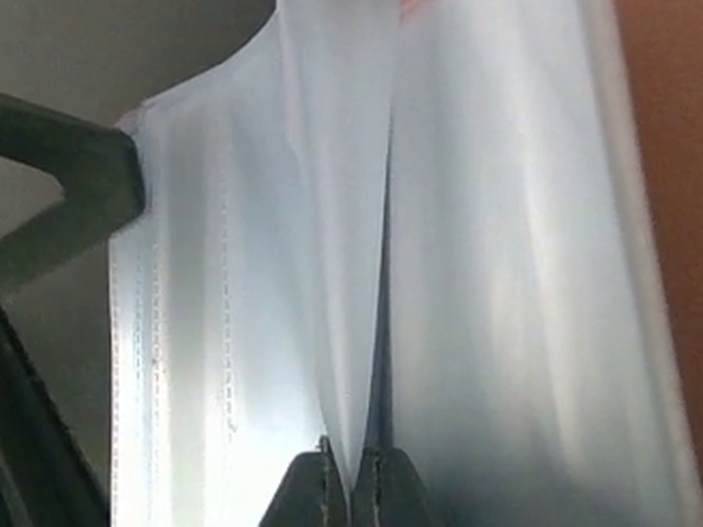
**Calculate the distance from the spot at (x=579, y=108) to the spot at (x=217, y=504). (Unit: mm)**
The direct distance between the spot at (x=579, y=108) and the spot at (x=217, y=504) works out to 83 mm.

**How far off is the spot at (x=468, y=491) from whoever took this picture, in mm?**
Looking through the camera, the spot at (x=468, y=491) is about 90 mm away.

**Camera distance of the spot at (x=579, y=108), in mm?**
The spot at (x=579, y=108) has a depth from the camera of 80 mm.

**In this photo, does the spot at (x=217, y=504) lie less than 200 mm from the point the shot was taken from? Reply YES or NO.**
YES

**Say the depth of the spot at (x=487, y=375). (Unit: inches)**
From the viewpoint of this photo, the spot at (x=487, y=375) is 3.5 in away.

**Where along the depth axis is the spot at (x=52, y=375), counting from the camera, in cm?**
From the lens, the spot at (x=52, y=375) is about 22.9 cm away.

